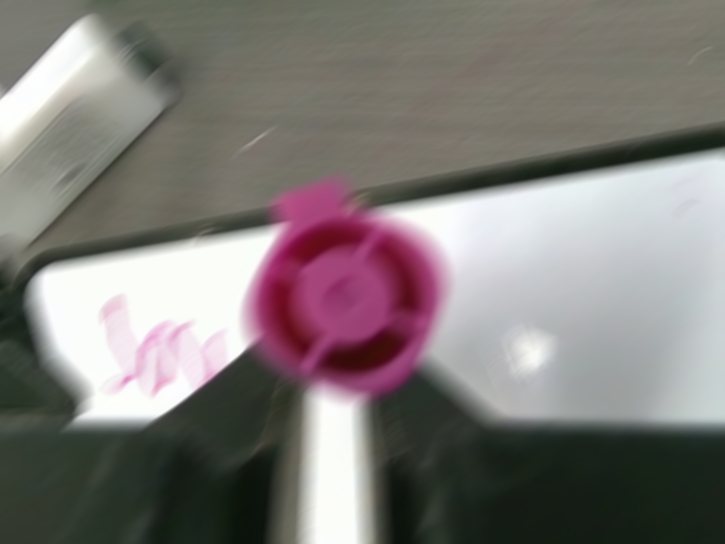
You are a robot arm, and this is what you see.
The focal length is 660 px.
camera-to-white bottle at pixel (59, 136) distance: 44 centimeters.
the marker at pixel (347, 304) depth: 7 centimeters.
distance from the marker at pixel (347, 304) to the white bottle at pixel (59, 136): 44 centimeters.
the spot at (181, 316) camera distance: 23 centimeters.
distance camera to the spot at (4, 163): 43 centimeters.
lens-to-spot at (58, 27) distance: 59 centimeters.
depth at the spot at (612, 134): 31 centimeters.
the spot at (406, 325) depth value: 7 centimeters.
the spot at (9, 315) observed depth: 27 centimeters.
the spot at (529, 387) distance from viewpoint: 18 centimeters.
